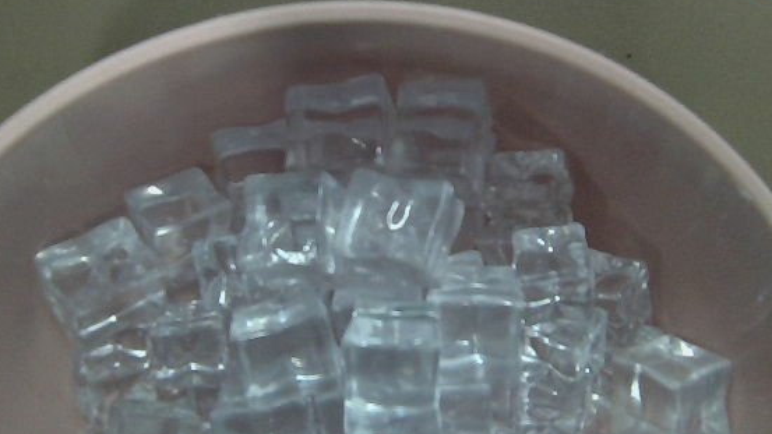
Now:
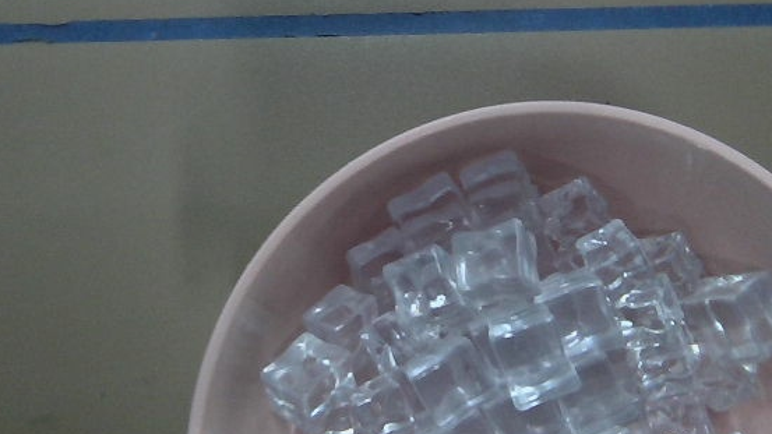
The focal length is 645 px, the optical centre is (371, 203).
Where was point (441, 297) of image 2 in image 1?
[311, 247]
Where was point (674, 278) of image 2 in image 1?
[614, 318]
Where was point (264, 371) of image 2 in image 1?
[44, 252]
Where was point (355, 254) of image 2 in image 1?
[222, 138]
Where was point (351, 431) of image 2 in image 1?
[146, 355]
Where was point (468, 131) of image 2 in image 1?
[427, 36]
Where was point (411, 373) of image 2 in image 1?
[239, 324]
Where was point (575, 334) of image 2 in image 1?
[464, 344]
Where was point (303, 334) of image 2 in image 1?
[120, 218]
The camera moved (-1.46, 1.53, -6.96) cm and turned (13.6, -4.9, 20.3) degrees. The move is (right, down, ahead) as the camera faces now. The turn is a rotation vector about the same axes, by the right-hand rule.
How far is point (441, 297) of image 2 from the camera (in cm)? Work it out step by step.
In image 1: (311, 247)
Lens distortion: small
Without the rotation = (311, 247) rotated by (-13.6, 4.9, -20.3) degrees = (412, 412)
Disparity in y = 412 − 297 = 115 px
Pixels from centre = 412 − 203 = 209 px
Depth = (focal length × move down − pixels from centre × move ahead) ÷ disparity = (645 × 1.53 − 209 × (-6.96)) ÷ 115 = (986.85 − (-1454.64)) ÷ 115 = 2441.49 ÷ 115 = 21.2 cm
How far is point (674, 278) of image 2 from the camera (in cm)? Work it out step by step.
In image 1: (614, 318)
Lens distortion: small
Without the rotation = (614, 318) rotated by (-13.6, 4.9, -20.3) degrees = (751, 376)
Disparity in y = 376 − 278 = 98 px
Pixels from centre = 376 − 203 = 173 px
Depth = (focal length × move down − pixels from centre × move ahead) ÷ disparity = (645 × 1.53 − 173 × (-6.96)) ÷ 98 = (986.85 − (-1204.08)) ÷ 98 = 2190.93 ÷ 98 = 22.4 cm
